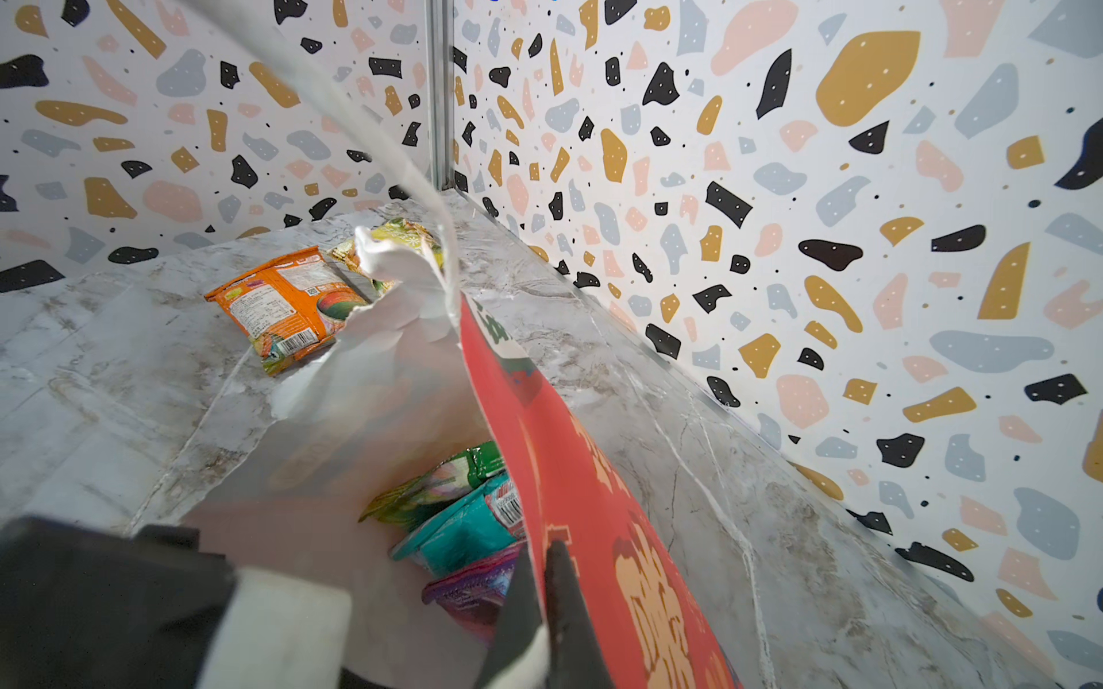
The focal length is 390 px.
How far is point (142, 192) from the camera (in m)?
0.505
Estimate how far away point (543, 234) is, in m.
0.652
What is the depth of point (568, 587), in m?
0.077
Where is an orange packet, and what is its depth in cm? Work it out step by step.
Pixel: (289, 302)
Edges: (248, 335), (330, 267)
Size in the image = √((330 − 248)² + (335 − 267)²) = 107 px
True size ≈ 12.0 cm
Depth = focal length × true size ÷ size in the image = 390 × 12.0 ÷ 107 = 43.7 cm
